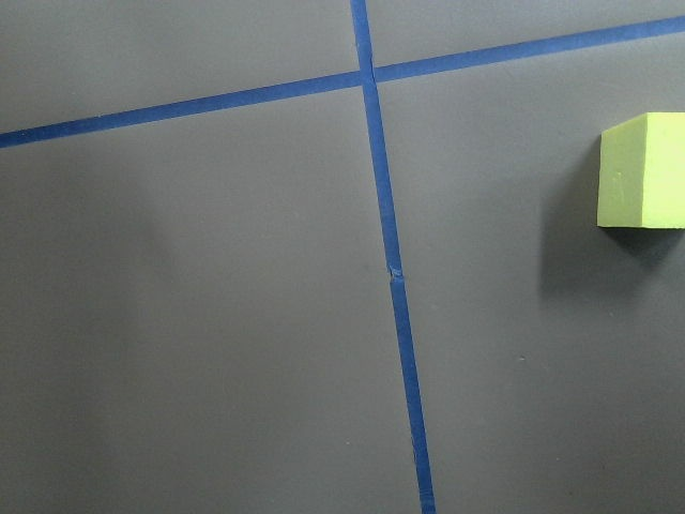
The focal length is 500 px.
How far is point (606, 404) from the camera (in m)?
0.34
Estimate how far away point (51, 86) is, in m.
0.35
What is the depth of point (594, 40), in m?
0.32
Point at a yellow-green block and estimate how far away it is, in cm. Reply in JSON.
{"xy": [643, 149], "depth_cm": 27.1}
